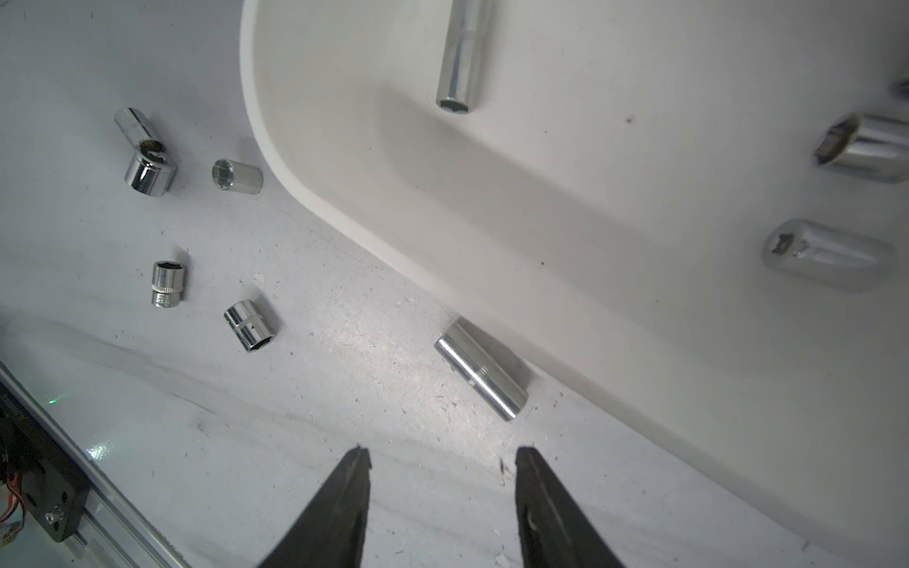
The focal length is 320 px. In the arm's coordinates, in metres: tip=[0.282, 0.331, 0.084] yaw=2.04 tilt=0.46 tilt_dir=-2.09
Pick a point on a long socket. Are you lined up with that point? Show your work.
Long socket: pixel (482, 369)
Spot straight below the gripper: (480, 383)
Error right in the image: about 0.000 m
Error up in the image: about 0.007 m
Image right, in the arm's axes = (cos(yaw), sin(yaw)) = (cos(2.04), sin(2.04)) = (-0.452, 0.892)
Image up, in the arm's axes = (-sin(yaw), cos(yaw)) = (-0.892, -0.452)
Move = error right * image right + error up * image up = 0.000 * (-0.452, 0.892) + 0.007 * (-0.892, -0.452) = (-0.006, -0.003) m
Goal = tip + move = (0.282, 0.331) + (-0.006, -0.003) = (0.276, 0.328) m
Length of the move = sqrt((-0.006)^2 + (-0.003)^2) = 0.007 m
Lined up (within 0.02 m)? 0.007 < 0.02, so yes
